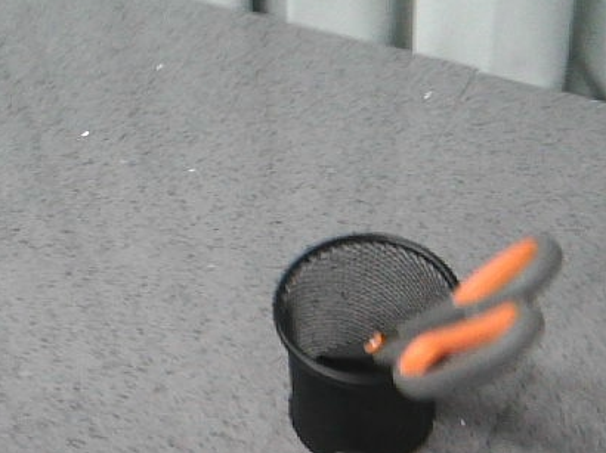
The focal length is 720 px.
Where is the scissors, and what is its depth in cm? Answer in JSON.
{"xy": [467, 337], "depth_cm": 27.0}
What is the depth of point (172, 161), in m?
0.53
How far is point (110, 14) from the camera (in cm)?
65.0
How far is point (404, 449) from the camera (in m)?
0.38
